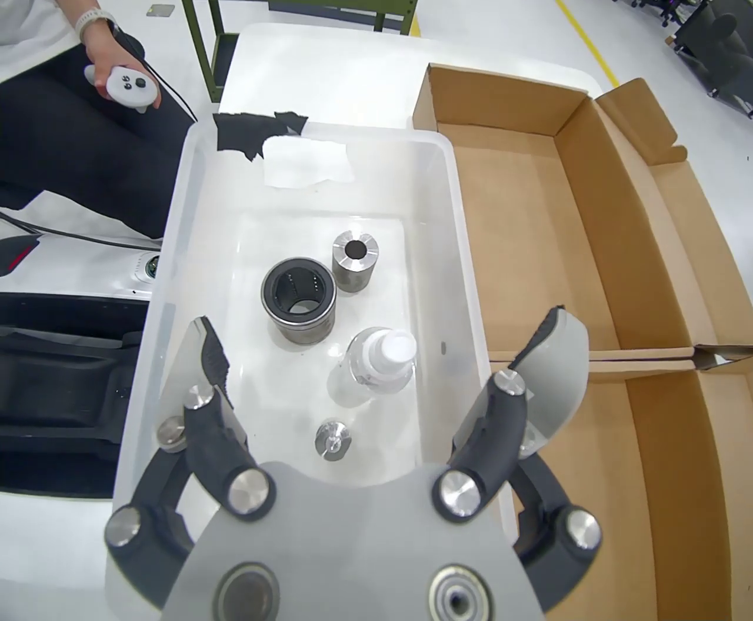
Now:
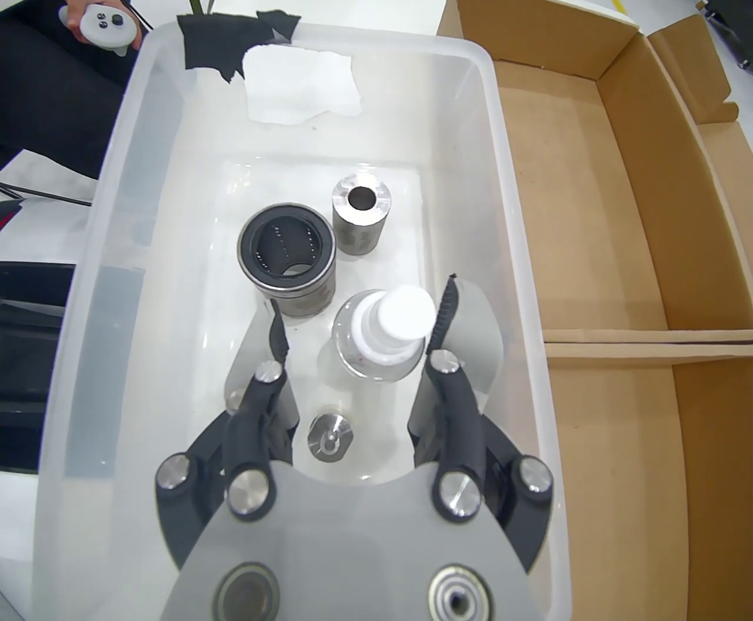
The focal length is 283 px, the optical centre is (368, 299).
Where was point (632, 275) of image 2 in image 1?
[585, 303]
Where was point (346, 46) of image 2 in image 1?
[342, 137]
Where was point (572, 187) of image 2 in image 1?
[531, 230]
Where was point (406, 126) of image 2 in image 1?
[390, 188]
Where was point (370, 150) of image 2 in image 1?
[362, 206]
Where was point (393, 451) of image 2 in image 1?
[384, 457]
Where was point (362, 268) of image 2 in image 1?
[356, 302]
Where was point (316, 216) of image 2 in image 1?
[320, 266]
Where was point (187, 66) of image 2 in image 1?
[218, 148]
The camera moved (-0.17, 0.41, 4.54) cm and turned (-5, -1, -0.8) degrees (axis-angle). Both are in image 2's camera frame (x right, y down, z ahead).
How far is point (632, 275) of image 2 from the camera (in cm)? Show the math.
Same point in image 1: (585, 303)
Lens distortion: too large to triangulate
Depth ≈ 24.0 cm
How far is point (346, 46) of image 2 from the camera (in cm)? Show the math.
Same point in image 1: (342, 137)
Lens distortion: too large to triangulate
Depth ≈ 15.4 cm
